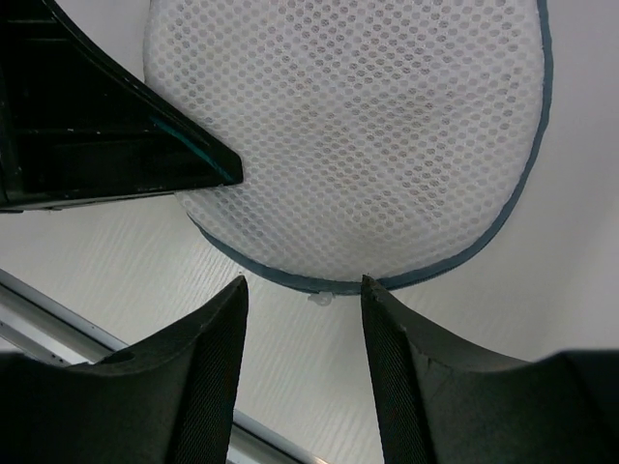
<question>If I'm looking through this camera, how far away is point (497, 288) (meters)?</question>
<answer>about 0.231 metres</answer>
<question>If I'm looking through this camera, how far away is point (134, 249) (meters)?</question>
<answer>about 0.258 metres</answer>
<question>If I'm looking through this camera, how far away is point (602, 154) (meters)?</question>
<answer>about 0.228 metres</answer>
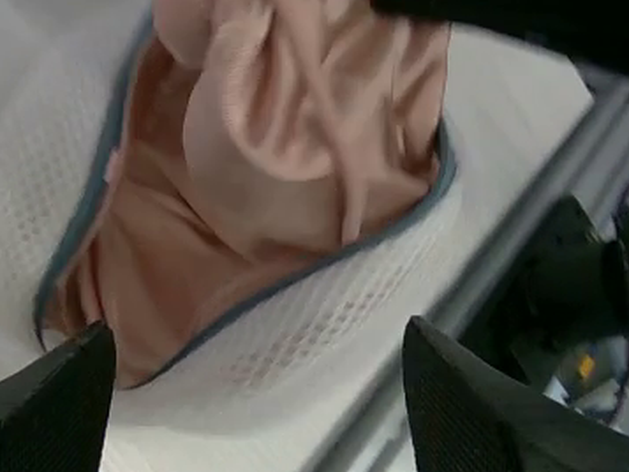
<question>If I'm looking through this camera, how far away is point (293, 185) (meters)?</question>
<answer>about 0.160 metres</answer>
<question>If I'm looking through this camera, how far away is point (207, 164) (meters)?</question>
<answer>about 0.161 metres</answer>
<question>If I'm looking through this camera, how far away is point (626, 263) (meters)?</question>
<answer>about 0.399 metres</answer>
